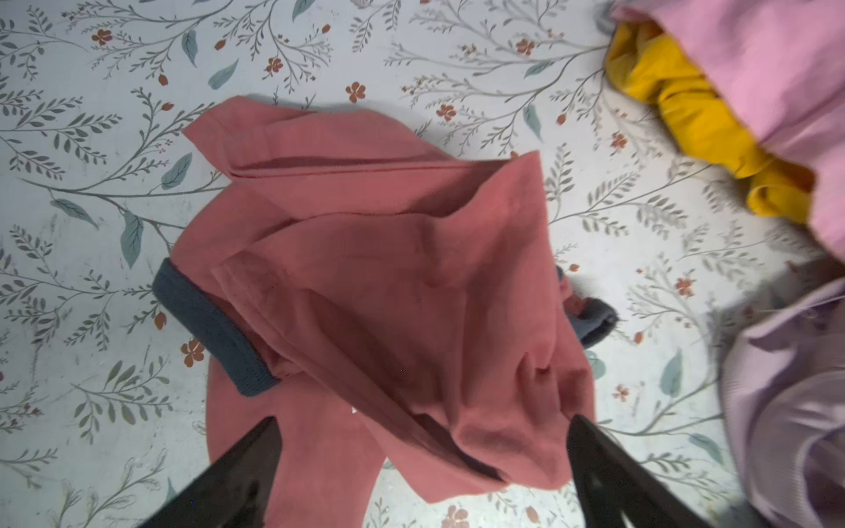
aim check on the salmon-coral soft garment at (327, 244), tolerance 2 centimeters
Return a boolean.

False

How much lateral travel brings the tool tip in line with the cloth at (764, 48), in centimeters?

21.5 centimeters to the right.

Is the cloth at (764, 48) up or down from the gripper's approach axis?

Up.

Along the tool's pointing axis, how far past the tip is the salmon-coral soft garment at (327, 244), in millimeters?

Approx. 84 millimeters.

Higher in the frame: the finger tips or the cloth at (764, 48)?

The cloth at (764, 48).

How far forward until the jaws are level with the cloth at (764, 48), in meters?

Approx. 0.157 meters.

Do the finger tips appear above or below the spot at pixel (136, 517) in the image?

Above.

